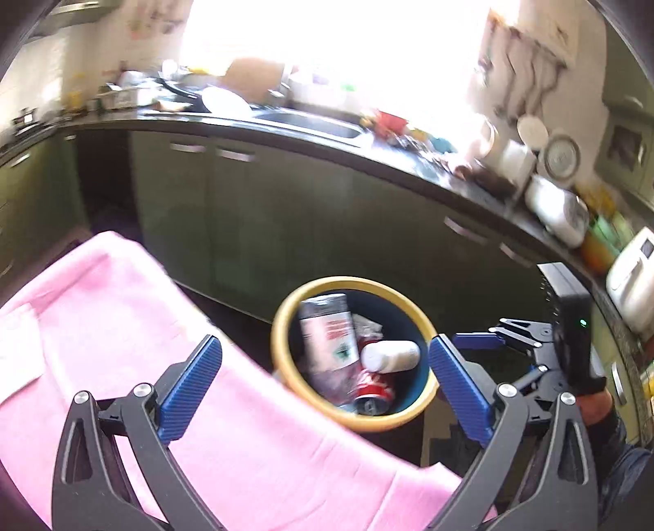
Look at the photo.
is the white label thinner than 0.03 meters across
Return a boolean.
false

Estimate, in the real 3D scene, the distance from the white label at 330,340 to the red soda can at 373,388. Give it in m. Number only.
0.093

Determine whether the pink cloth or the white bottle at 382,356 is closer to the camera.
pink cloth

